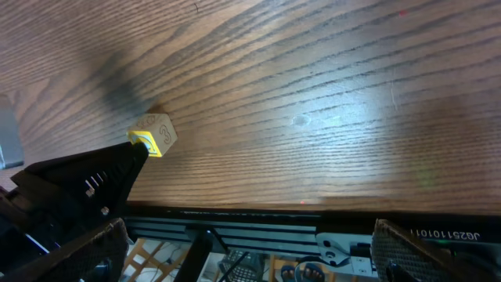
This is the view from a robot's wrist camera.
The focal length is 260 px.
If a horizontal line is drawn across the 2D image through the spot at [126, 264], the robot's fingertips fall above it.
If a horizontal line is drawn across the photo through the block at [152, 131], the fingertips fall below it.
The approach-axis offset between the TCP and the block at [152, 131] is 13.4 centimeters.
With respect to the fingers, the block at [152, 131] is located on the left.
